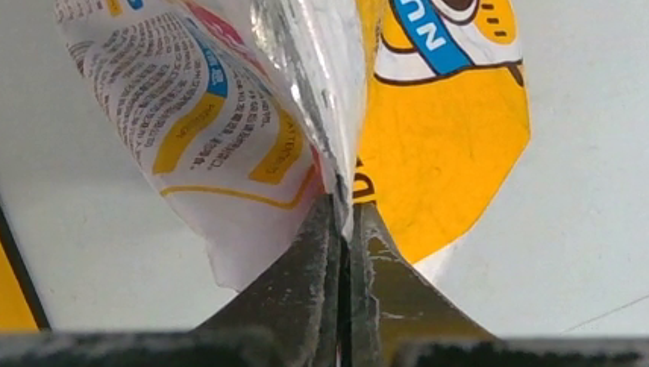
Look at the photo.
- How far does the camera sit from pixel <476, 40>?
- Approx. 7.9 in.
- How far does the camera sit from pixel <188, 125>?
- Approx. 7.5 in.
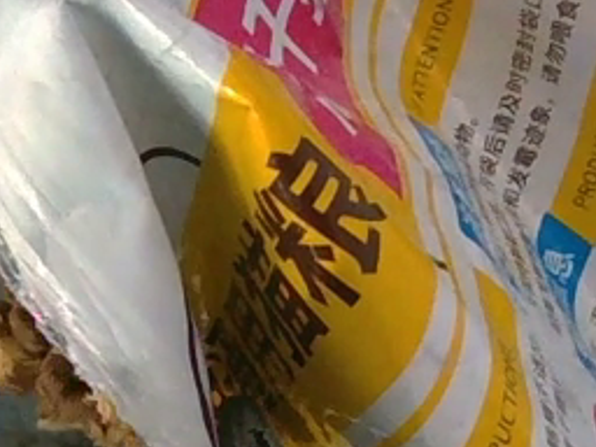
- How far does the camera sit from pixel <94, 271>?
- Approx. 4.3 in.
- How far does the camera sit from pixel <80, 282>?
- Approx. 4.3 in.
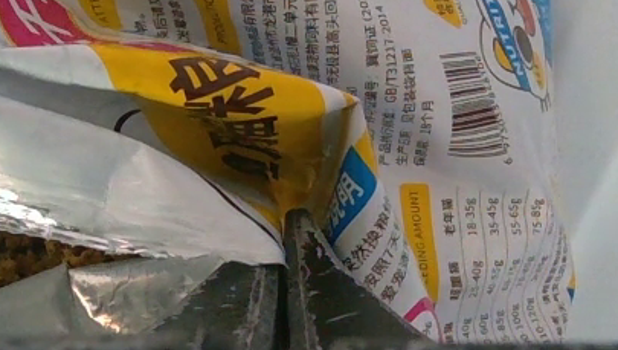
- How far does the camera sit from pixel <428, 14>?
- Approx. 7.3 in.
- How far does the camera sit from pixel <289, 25>?
- Approx. 6.4 in.
